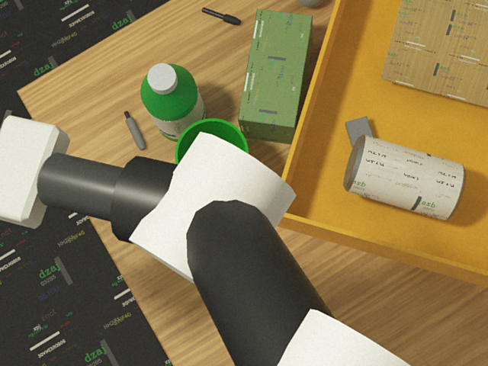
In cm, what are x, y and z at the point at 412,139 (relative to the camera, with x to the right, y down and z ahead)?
(19.7, -5.1, 105.8)

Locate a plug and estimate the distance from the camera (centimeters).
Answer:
(223, 17), 110.5 centimeters

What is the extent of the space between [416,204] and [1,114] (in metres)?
1.244

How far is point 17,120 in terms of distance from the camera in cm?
74.5

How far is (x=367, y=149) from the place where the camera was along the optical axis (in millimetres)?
975

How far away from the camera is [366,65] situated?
3.551 ft

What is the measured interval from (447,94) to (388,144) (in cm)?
10.6

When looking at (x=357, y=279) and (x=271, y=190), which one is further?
(x=357, y=279)

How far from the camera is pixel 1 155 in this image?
739mm

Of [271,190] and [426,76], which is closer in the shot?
[271,190]

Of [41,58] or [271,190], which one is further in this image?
[41,58]

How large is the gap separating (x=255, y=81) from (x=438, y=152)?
23.0 cm

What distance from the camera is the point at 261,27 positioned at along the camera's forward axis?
3.367 ft

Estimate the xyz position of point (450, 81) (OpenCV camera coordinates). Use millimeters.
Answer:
(232, -114, 1020)

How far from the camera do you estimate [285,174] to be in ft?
3.234

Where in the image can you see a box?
(276, 76)

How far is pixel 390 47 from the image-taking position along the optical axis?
1.009 metres

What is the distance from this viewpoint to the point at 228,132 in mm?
1002

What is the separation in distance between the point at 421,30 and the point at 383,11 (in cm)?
12.7
